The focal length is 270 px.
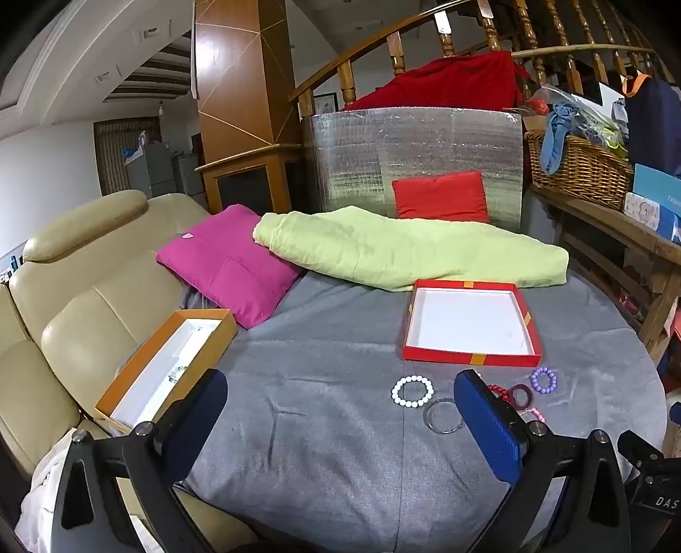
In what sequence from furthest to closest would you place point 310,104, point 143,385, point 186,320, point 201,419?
point 310,104 > point 186,320 > point 143,385 > point 201,419

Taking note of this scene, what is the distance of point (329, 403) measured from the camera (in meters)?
0.382

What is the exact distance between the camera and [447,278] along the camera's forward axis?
2.114ft

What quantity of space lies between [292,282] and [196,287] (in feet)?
0.863

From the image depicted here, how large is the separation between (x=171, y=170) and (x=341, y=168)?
384.3cm

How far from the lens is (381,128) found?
103.1cm

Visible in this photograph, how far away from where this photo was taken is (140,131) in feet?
9.780

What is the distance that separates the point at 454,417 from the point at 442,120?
3.673ft

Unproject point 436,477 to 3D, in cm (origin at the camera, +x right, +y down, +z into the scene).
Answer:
(12.4, 25.1, 25.1)

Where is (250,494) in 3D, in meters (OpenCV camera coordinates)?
(-0.121, 0.291, 0.254)

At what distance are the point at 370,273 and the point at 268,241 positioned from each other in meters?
0.278

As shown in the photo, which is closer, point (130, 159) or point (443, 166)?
point (443, 166)

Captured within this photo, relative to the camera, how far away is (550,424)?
0.844 ft

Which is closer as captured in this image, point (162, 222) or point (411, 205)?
point (162, 222)

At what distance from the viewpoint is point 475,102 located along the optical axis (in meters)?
0.872

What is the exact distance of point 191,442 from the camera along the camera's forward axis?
0.221 ft

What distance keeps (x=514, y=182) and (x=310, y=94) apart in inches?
40.86

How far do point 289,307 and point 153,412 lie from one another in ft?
1.335

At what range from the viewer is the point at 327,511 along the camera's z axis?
0.233 meters

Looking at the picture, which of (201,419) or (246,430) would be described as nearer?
(201,419)

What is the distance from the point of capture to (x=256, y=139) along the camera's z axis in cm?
97.0

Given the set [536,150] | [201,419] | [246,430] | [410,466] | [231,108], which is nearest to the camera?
[201,419]

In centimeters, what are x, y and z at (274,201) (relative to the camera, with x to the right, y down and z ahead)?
(-27.6, -32.1, 107.7)
